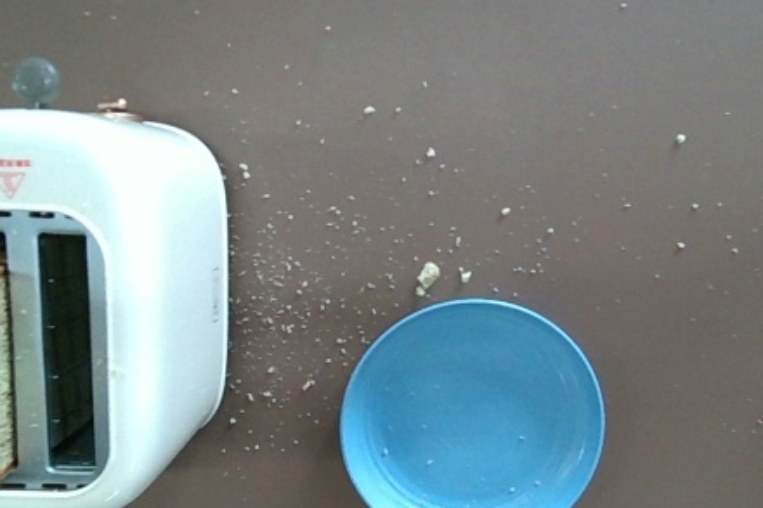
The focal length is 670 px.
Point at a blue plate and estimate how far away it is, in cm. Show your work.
Location: (472, 416)
Endpoints: (342, 425), (604, 425)
Apparent size = 604 − 342 = 262 px
True size ≈ 19.5 cm
Distance = focal length × true size / apparent size = 670 × 19.5 / 262 = 49.9 cm
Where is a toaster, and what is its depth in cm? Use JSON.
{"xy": [103, 212], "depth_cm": 33.4}
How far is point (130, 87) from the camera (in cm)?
48.0
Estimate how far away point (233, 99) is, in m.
0.48
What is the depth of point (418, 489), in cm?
52.6
